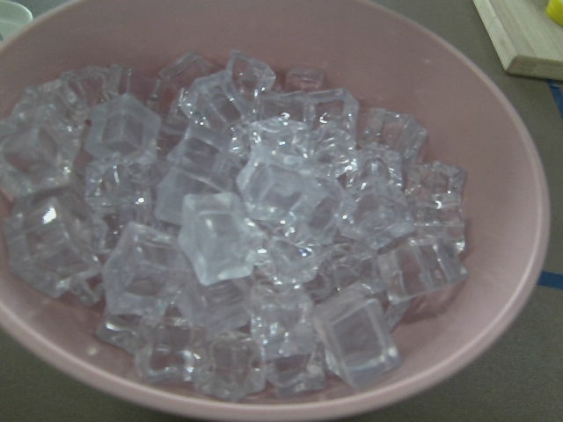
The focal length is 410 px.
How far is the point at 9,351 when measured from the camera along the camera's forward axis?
0.18 meters

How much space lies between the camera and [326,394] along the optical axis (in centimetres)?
12.5

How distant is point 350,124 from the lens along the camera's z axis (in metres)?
0.20

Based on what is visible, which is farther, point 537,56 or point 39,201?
point 537,56

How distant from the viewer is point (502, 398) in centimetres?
19.2

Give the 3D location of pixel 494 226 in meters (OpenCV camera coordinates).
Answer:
(0.083, 0.005, 0.160)

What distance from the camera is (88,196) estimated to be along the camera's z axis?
156 millimetres

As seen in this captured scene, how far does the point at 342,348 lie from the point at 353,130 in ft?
0.34

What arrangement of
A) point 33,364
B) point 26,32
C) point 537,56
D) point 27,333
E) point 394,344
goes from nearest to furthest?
1. point 27,333
2. point 394,344
3. point 26,32
4. point 33,364
5. point 537,56

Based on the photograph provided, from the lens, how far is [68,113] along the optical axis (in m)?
0.16

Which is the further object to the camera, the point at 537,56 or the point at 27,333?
the point at 537,56

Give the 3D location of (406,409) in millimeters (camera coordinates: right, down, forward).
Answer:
(56, 88, 184)

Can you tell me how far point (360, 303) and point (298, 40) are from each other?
0.469 ft

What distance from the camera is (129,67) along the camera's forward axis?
0.640 ft

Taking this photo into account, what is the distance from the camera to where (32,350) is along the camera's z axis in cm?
9.4

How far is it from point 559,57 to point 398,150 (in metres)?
0.26

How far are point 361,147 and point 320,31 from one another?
0.224ft

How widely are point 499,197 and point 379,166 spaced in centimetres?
4.9

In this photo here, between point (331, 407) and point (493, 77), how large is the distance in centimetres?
34.2

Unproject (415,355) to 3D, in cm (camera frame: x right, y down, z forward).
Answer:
(4.2, 4.5, 13.0)

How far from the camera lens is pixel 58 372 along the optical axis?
17.7cm

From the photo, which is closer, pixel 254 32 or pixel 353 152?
pixel 353 152

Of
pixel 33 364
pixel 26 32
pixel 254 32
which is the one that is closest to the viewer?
pixel 26 32
